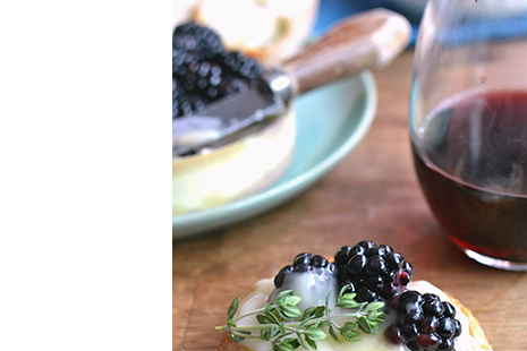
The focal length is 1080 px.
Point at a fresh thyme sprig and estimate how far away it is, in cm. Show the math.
Pixel: (304, 323)
Endpoints: (215, 327), (385, 316)
Apparent size = sqrt((385 - 215)^2 + (327 - 316)^2) = 170 px
Actual size ≈ 4.9 cm
Depth = focal length * actual size / apparent size = 1080 * 4.9 / 170 = 31.1 cm
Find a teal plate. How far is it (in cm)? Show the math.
Pixel: (313, 151)
Endpoints: (172, 237), (374, 87)
Apparent size = sqrt((374 - 172)^2 + (237 - 87)^2) = 252 px
Actual size ≈ 10.5 cm
Depth = focal length * actual size / apparent size = 1080 * 10.5 / 252 = 45.0 cm
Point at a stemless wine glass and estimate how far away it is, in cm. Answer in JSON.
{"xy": [481, 97], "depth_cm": 35.3}
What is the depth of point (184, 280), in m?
0.37
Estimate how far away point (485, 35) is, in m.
0.35
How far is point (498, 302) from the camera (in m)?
0.36
